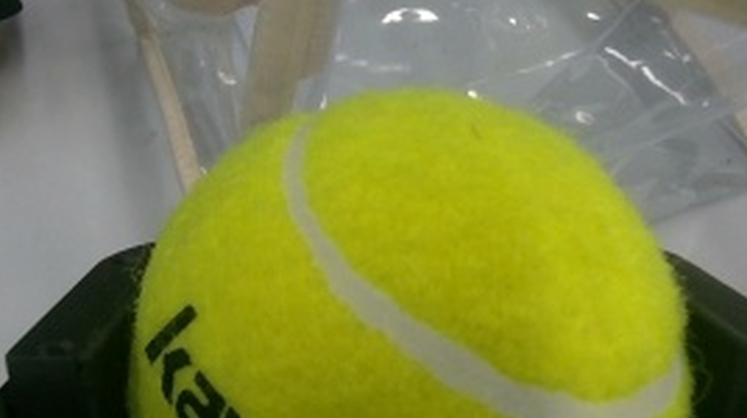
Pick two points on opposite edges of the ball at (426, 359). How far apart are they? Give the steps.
Physical size ≈ 6.3 cm
Edges: (132, 359), (687, 359)
Size in pixels = 687 - 132 = 555 px
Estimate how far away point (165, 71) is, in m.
0.314
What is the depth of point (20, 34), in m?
0.340
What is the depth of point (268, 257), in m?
0.060
